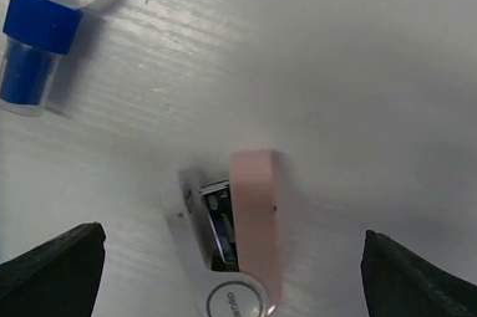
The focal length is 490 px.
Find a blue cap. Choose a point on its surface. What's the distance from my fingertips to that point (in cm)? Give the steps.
Where the fingertips would meet: pixel (229, 240), depth ≈ 14.9 cm
Blue cap: pixel (40, 26), depth ≈ 15.9 cm
Ahead = object depth - fingertip depth = 15.9 - 14.9 = 1.0 cm
Right of the fingertips ≈ -6.2 cm
Down from the fingertips ≈ -6.9 cm
Distance = √(ahead² + right² + down²) = √(1.0² + (-6.2)² + (-6.9)²) = 9.3 cm
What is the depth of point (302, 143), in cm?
19.1
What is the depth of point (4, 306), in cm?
9.2
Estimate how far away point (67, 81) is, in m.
0.18
